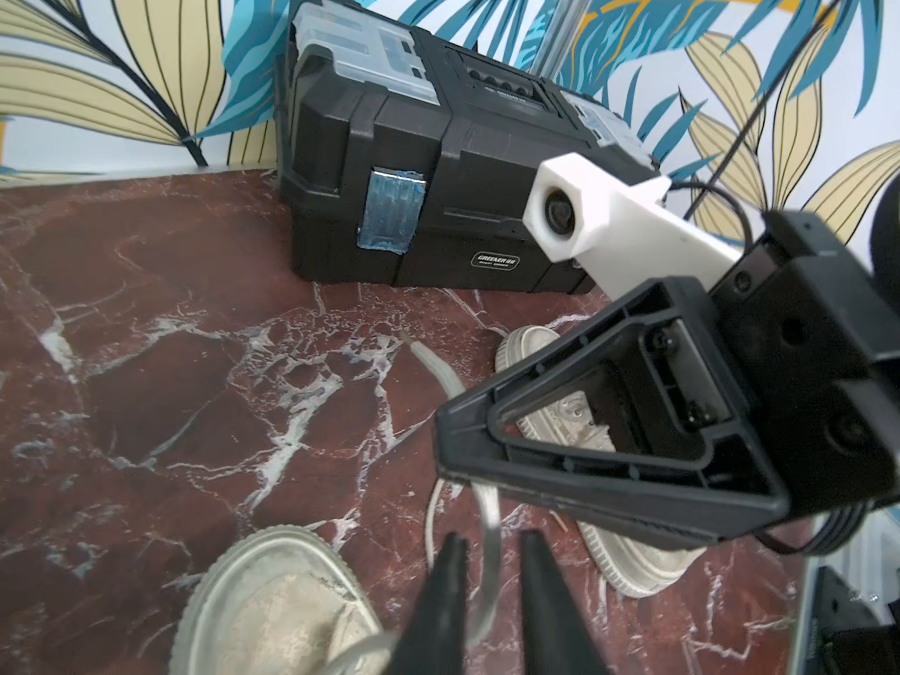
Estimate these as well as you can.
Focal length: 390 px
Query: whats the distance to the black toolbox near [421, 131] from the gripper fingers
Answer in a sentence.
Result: The Euclidean distance from the gripper fingertips to the black toolbox near [421, 131] is 0.290 m.
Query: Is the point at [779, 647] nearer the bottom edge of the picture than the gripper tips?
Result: Yes.
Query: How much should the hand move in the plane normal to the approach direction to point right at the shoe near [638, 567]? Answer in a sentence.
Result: The sideways and vertical offset from the gripper's axis to the shoe near [638, 567] is 0.119 m to the right and 0.217 m down.
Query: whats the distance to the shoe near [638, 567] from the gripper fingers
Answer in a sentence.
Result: The Euclidean distance from the gripper fingertips to the shoe near [638, 567] is 0.283 m.
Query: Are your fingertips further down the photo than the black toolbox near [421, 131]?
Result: Yes.
